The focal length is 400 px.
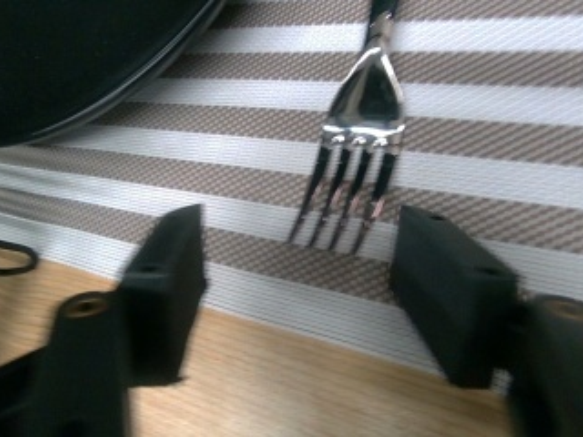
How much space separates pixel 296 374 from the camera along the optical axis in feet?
0.373

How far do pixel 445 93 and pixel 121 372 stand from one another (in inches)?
4.53

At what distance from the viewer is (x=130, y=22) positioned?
0.158 m

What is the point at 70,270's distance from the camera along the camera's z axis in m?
0.147

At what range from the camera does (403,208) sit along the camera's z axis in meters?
0.093

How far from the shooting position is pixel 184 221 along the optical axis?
9.0cm

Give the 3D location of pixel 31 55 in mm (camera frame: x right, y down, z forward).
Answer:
(-120, -75, 172)

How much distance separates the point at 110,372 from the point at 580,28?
0.471ft

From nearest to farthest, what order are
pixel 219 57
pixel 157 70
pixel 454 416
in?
pixel 454 416 < pixel 157 70 < pixel 219 57

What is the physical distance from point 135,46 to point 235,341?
118 mm

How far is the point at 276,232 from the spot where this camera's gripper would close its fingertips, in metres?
0.015

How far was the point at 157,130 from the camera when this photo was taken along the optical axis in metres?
0.152

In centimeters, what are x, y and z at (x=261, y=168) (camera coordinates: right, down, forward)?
(-1.0, -1.7, 13.4)

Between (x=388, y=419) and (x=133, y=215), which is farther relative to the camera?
(x=133, y=215)

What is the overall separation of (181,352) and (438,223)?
0.059m

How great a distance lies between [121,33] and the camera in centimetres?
15.8

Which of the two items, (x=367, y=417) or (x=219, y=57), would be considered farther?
(x=219, y=57)

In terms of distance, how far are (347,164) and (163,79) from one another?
8.7cm

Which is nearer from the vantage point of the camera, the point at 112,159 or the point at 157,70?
the point at 157,70

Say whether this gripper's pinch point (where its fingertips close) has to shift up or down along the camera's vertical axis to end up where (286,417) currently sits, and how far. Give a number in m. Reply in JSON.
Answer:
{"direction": "down", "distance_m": 0.050}

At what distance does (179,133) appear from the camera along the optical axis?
0.485 ft

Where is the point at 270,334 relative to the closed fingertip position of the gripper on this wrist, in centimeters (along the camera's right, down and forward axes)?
(-0.6, 2.8, 0.6)

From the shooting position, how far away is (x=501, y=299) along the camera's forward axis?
0.223 ft

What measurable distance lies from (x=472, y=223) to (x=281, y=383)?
70 millimetres

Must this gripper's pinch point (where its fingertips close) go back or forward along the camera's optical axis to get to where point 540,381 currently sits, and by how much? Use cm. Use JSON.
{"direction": "back", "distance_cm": 5.5}

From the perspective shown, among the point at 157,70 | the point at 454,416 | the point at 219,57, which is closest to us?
the point at 454,416

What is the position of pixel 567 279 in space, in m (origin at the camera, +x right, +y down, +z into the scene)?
(0.067, 0.015, 0.102)
